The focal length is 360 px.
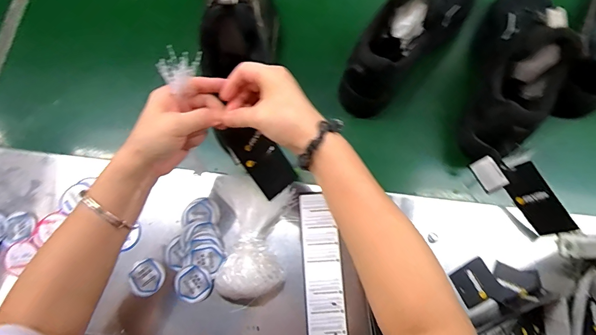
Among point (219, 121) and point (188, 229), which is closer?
point (219, 121)

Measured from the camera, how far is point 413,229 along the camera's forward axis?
0.338 m

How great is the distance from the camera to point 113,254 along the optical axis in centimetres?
38.7

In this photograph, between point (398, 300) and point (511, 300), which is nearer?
point (398, 300)

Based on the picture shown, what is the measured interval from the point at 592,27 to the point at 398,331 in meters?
0.542

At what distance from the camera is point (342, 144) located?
1.134ft

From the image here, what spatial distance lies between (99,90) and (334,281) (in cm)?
50.0

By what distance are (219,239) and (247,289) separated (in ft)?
0.277

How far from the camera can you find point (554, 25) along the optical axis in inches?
17.30

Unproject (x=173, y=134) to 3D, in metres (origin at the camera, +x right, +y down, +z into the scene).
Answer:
(-0.127, -0.033, 0.364)

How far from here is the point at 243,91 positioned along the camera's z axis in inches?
15.59

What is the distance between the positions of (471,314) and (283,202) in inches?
11.18

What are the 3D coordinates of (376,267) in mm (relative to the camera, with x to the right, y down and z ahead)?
(72, 92, 327)

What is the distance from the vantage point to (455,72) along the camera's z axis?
0.605 m

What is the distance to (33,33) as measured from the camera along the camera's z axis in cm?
61.5

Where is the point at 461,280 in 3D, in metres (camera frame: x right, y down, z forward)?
(0.217, 0.150, 0.473)

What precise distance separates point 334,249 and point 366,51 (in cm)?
26.7

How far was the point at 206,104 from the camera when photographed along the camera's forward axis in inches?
16.07

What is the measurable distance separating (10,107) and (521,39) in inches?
30.45

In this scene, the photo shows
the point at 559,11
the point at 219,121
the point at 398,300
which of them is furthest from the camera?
the point at 559,11

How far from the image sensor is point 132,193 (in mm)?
376

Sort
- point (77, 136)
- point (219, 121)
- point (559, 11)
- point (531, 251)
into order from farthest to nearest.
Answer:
1. point (77, 136)
2. point (531, 251)
3. point (559, 11)
4. point (219, 121)

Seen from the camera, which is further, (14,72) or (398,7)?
(14,72)
